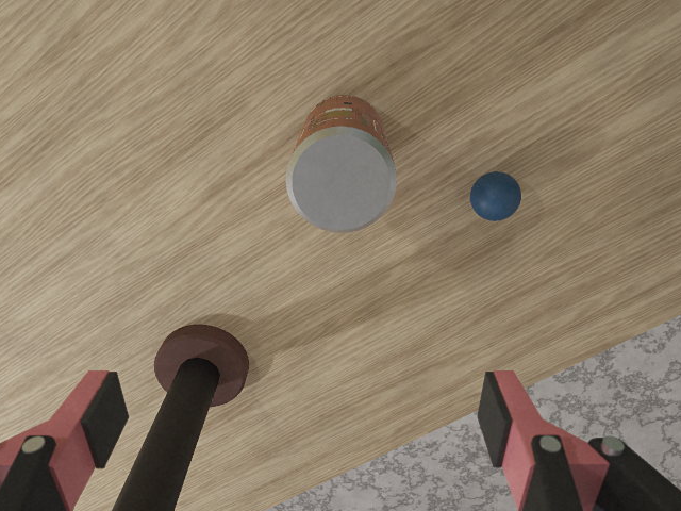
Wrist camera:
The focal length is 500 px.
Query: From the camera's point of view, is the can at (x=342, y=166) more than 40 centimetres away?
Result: no
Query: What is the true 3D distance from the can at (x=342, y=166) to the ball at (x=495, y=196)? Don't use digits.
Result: fifteen centimetres
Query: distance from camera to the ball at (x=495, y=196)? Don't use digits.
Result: thirty-eight centimetres
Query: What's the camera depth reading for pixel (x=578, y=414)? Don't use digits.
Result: one hundred thirty-two centimetres
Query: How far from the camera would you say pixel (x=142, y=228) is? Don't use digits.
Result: forty-four centimetres
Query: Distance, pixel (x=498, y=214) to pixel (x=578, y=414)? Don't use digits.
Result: one hundred fifteen centimetres
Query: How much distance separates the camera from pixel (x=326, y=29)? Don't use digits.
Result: thirty-seven centimetres
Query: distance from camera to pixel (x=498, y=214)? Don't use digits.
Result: thirty-nine centimetres
